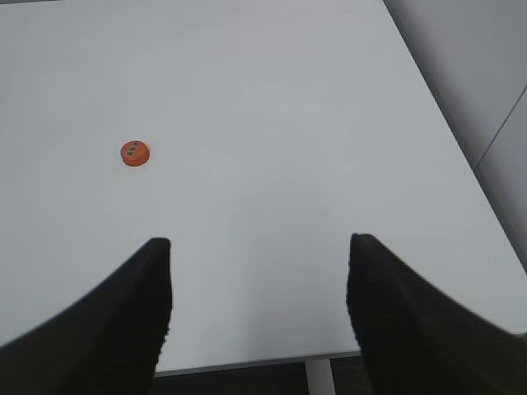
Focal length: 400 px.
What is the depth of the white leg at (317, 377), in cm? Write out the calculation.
Actual size ≈ 2.4 cm
Edges: (307, 379), (332, 376)
Size in the image = sqrt((332 - 307)^2 + (379 - 376)^2) = 25 px
Distance = focal length * actual size / size in the image = 400 * 2.4 / 25 = 38.4 cm
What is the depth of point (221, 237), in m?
0.407
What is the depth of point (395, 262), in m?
0.101
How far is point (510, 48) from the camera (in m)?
0.424
